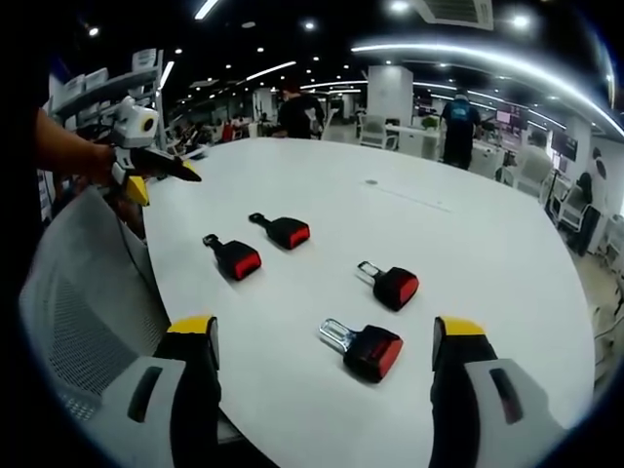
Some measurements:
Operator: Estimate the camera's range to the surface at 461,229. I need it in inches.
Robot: approximately 16.6 in
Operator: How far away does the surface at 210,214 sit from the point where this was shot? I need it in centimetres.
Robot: approximately 46.6 cm
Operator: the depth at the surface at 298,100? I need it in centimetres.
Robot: approximately 139.9 cm
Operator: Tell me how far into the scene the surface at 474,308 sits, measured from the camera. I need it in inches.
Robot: approximately 9.0 in
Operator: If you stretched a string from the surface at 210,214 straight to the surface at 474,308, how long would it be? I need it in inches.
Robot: approximately 22.7 in
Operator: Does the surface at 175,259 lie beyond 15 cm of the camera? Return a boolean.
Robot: true
